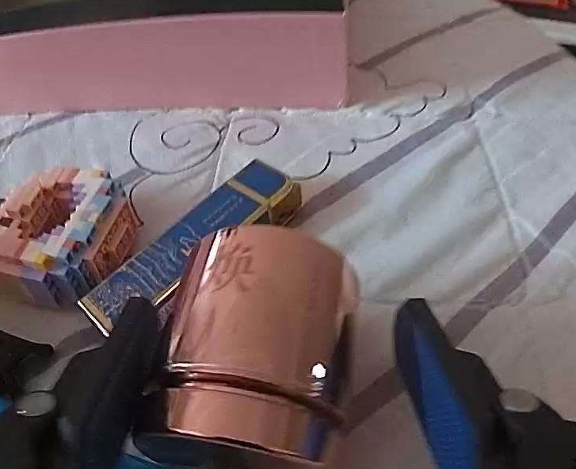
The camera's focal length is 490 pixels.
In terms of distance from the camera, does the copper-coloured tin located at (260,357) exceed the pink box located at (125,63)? nope
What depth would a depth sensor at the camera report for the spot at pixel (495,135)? 19.0 cm
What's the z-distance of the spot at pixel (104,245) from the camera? 14.6 cm
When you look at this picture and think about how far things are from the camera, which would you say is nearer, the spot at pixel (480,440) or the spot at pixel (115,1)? the spot at pixel (480,440)
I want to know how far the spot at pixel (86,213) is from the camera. 14.7 cm
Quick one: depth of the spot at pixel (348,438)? 11.5 cm
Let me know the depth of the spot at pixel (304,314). 10.2 cm
